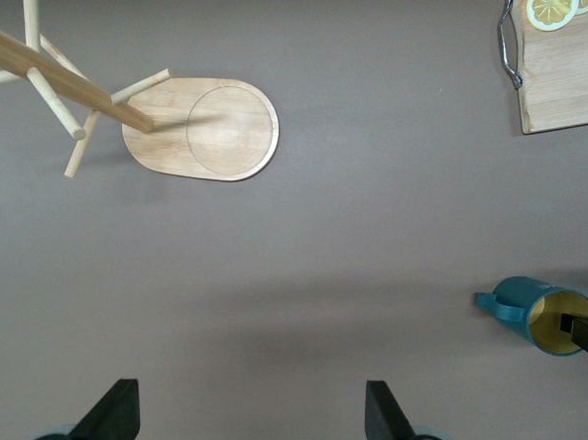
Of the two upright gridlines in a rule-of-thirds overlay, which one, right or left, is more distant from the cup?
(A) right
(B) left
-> (B) left
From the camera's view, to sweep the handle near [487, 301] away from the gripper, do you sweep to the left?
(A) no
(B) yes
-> (A) no
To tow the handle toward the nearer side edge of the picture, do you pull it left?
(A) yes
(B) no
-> (B) no
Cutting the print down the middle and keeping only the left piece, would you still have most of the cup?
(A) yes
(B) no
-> (B) no
